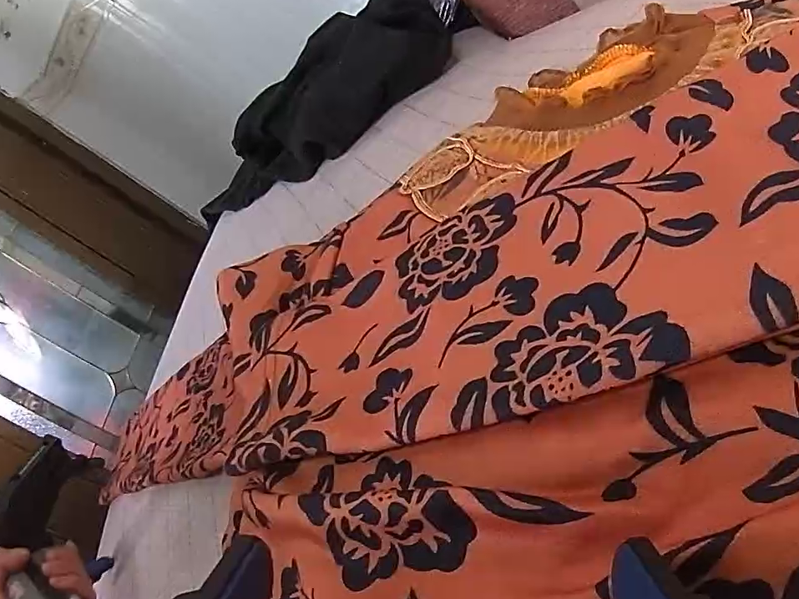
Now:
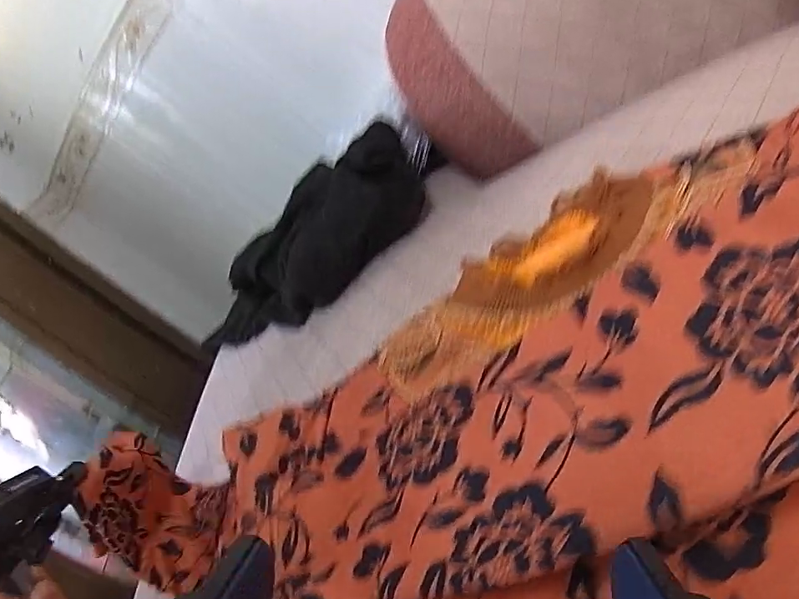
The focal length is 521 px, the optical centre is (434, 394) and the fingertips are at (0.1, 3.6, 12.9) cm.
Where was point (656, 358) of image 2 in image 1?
[738, 159]
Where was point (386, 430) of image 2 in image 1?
[407, 250]
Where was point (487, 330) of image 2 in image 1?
[530, 148]
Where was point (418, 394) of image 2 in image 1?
[446, 214]
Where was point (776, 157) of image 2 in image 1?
out of view
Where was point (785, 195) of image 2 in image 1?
out of view
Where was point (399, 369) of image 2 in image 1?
[423, 194]
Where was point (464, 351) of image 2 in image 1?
[502, 165]
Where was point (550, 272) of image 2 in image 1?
[603, 91]
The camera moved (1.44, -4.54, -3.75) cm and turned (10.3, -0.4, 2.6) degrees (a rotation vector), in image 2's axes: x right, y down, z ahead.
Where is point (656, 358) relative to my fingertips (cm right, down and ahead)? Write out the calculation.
Match in image 1: (738, 159)
Lens distortion: too large to triangulate
Estimated depth ≈ 19.4 cm
Right of the camera ≈ 8.8 cm
Down from the camera ≈ -1.5 cm
Offset = (right, down, depth) − fingertips = (8.8, -1.5, 19.4) − (0.1, 3.6, 12.9) = (8.7, -5.1, 6.5) cm
Is that point where the fingertips would close? no
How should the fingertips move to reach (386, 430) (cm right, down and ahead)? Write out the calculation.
Match in image 1: (407, 250)
Lens distortion: small
Without the rotation = (407, 250) rotated by (-10.3, 0.4, -2.6) degrees = (407, 348)
Shift in y = 348 − 430 = -82 px
Pixels from centre = 348 − 394 = -46 px
Depth = (focal length × move down − pixels from centre × move ahead) ÷ shift = (521 × (-4.54) − (-46) × (-3.75)) ÷ (-82) = (-2365.34 − 172.5) ÷ (-82) = -2537.84 ÷ (-82) = 30.9 cm
Right of the camera = (x − centre x) × depth ÷ focal length = (386 − 434) × 30.9 ÷ 521 = -2.8 cm
Down from the camera = (y − centre y) × depth ÷ focal length = (430 − 394) × 30.9 ÷ 521 = 2.1 cm
Offset = (right, down, depth) − fingertips = (-2.8, 2.1, 30.9) − (0.1, 3.6, 12.9) = (-2.9, -1.5, 18.0) cm
Is that point where the fingertips would close? no
